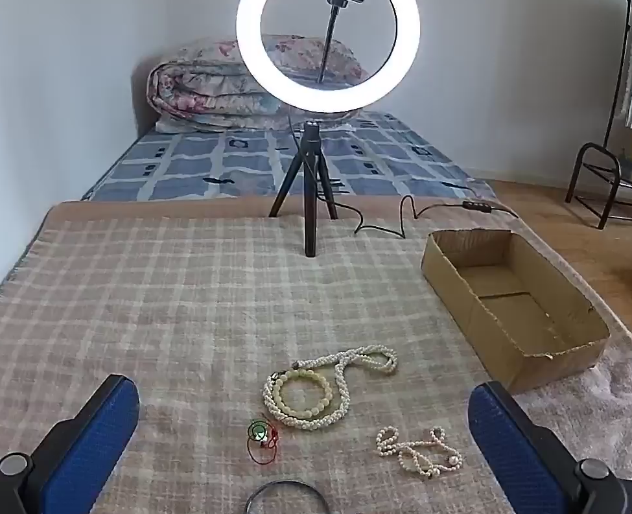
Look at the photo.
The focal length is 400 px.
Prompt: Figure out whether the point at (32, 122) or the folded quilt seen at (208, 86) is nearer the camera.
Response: the point at (32, 122)

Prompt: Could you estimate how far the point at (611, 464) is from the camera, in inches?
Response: 11.7 in

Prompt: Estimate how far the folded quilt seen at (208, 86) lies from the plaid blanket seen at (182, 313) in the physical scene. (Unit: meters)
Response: 0.963 m

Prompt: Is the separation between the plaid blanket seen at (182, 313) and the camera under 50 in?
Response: yes

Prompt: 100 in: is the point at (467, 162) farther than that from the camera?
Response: no

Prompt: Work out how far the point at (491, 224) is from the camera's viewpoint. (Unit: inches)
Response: 29.7 in

